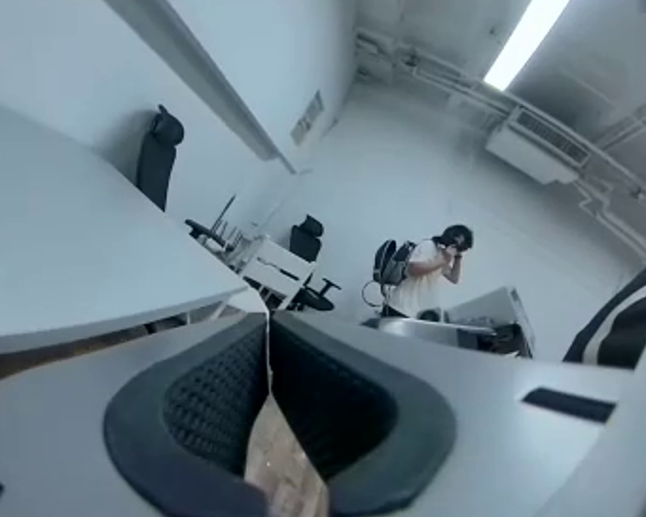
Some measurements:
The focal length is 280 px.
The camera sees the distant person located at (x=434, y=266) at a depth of 2.25 metres.
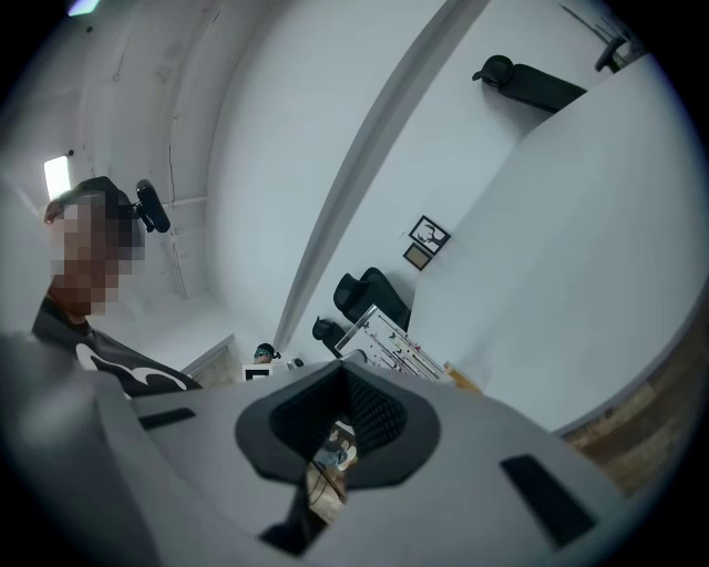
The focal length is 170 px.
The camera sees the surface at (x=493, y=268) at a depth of 0.32 metres.
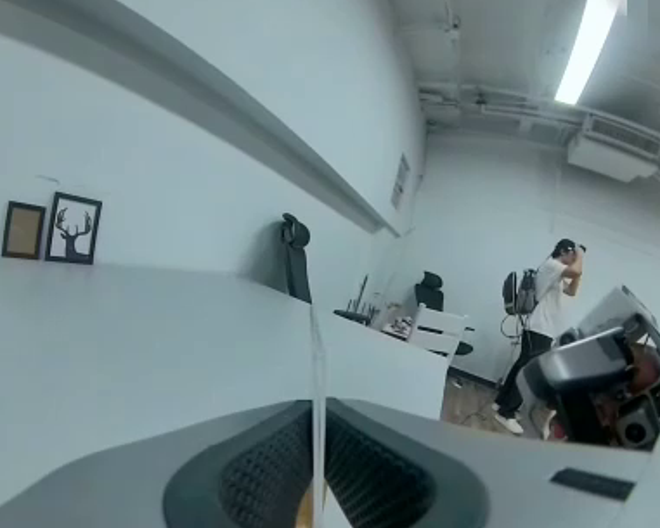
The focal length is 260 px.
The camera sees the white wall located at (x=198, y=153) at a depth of 0.89 metres.
